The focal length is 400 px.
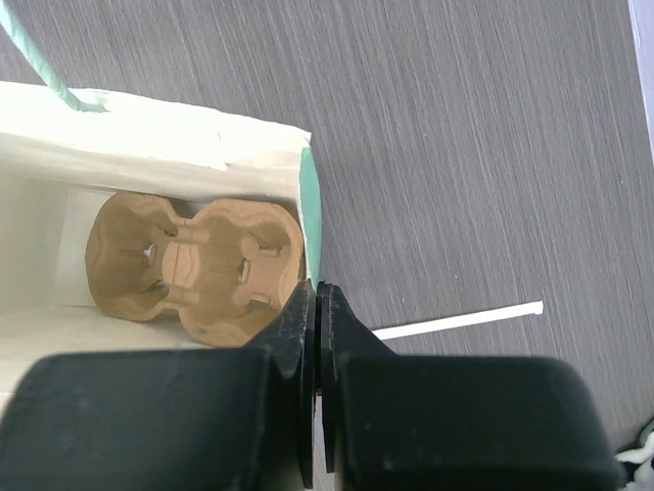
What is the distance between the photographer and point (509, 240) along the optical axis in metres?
0.438

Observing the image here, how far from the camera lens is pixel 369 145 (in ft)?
1.333

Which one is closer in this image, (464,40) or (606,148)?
(464,40)

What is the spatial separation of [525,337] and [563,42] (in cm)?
32.4

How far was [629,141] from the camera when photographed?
0.448 metres

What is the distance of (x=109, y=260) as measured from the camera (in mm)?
333

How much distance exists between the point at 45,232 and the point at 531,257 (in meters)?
0.484

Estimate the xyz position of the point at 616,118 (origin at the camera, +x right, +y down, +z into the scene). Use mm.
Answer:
(322, -142, 443)

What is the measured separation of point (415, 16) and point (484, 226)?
22.8 cm

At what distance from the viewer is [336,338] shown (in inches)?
3.59

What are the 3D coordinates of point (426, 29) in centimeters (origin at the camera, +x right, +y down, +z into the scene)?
(10.0, -21.9, 40.4)

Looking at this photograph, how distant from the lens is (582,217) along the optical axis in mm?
448

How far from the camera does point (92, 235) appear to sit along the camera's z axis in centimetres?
33.1

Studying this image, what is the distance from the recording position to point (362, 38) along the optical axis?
1.298 feet

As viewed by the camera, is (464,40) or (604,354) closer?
(464,40)

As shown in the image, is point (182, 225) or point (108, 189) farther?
point (108, 189)

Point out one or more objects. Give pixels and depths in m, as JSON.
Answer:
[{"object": "white strip", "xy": [460, 322], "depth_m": 0.438}, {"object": "brown pulp carrier", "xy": [194, 266], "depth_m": 0.310}]
